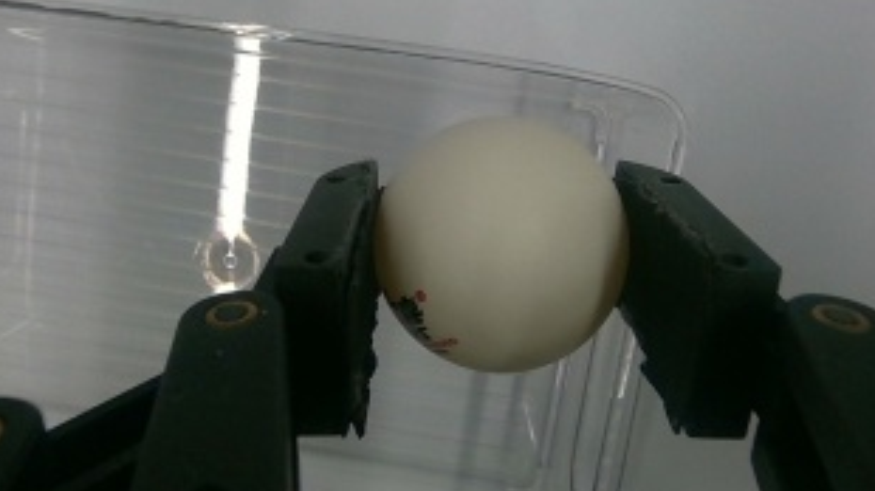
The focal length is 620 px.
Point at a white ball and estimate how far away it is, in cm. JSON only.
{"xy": [503, 246], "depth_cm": 7.4}
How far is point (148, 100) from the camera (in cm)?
22.5
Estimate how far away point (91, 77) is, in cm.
22.5
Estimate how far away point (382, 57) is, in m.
0.22
